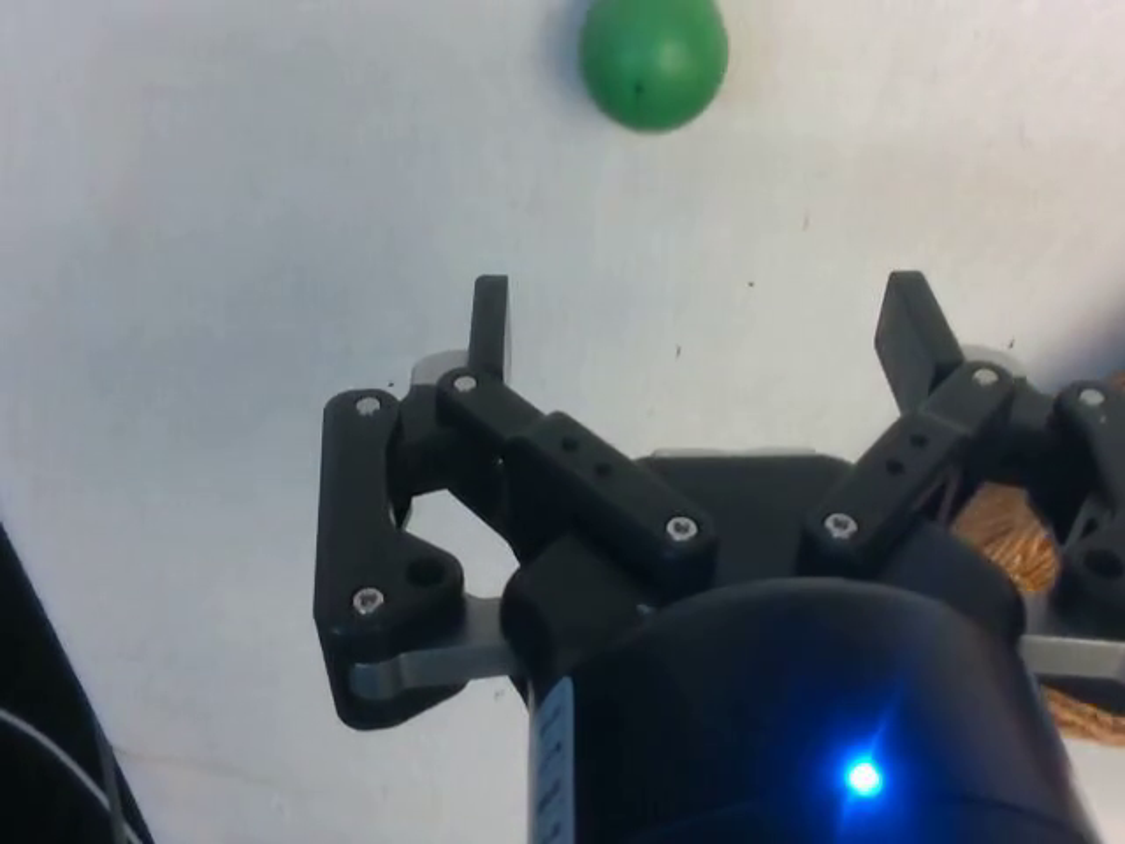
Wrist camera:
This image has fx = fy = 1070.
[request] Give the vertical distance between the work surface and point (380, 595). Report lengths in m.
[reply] 0.236 m.
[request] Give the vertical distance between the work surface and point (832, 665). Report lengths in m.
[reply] 0.260 m.
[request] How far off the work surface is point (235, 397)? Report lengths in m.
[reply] 0.000 m.
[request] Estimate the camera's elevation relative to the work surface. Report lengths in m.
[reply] 0.322 m.
